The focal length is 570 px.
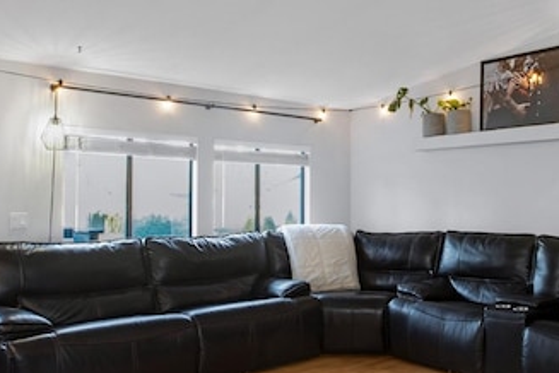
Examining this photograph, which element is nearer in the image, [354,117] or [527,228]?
[527,228]

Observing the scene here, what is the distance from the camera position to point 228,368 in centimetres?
411

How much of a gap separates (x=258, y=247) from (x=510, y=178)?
2254 millimetres

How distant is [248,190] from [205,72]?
1386 mm

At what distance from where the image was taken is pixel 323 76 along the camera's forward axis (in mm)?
5036

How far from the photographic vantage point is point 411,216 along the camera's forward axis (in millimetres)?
5580

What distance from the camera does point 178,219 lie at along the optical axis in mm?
5320

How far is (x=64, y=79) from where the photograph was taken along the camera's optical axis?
4638 millimetres

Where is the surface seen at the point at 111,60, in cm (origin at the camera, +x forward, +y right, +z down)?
(445, -125, -96)

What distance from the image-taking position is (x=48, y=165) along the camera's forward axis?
15.0 feet

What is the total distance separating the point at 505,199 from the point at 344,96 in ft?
6.32

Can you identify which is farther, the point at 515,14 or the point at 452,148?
the point at 452,148

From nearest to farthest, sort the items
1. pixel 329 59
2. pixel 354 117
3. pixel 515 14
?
pixel 515 14, pixel 329 59, pixel 354 117

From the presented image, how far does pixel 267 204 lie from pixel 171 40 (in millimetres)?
2278

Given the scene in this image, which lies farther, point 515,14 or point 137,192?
point 137,192

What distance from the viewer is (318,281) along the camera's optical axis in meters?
5.06

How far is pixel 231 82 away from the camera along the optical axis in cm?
514

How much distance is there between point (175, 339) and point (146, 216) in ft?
5.03

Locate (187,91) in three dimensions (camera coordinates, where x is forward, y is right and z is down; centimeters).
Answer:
(524, -81, -87)

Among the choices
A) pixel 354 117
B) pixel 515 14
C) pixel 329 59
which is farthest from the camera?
pixel 354 117

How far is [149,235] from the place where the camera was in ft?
17.0

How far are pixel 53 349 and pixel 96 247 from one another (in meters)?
1.01

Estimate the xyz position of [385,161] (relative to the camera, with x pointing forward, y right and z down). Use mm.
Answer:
(5866, 1124, -265)
